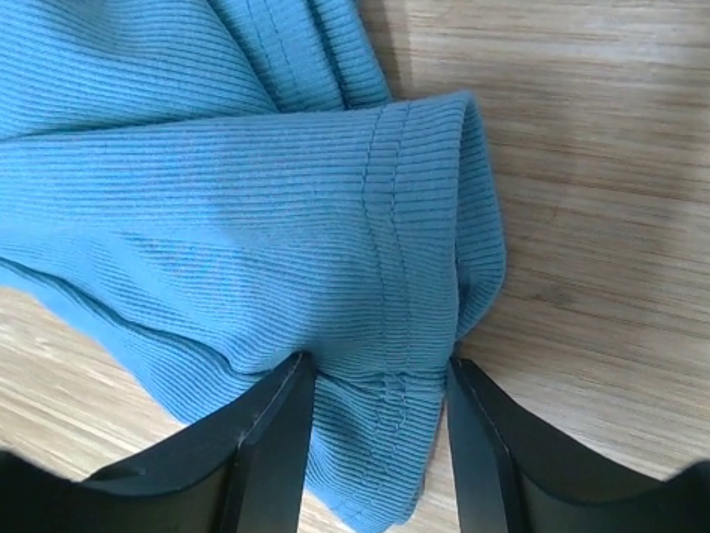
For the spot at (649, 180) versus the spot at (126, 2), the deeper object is the spot at (126, 2).
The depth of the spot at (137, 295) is 17 centimetres.
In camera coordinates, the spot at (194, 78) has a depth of 13 centimetres.
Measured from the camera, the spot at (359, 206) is 12 centimetres away.
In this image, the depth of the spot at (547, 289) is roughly 13 centimetres.
